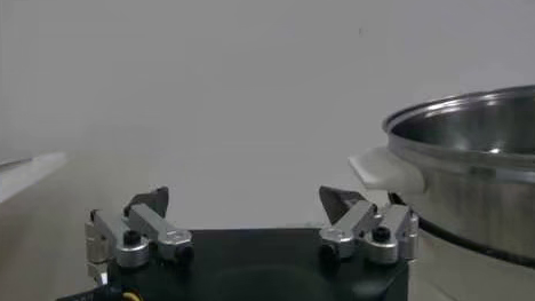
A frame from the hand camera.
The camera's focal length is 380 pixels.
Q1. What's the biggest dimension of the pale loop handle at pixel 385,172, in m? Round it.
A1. 0.06

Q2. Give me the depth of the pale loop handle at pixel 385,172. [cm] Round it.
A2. 32

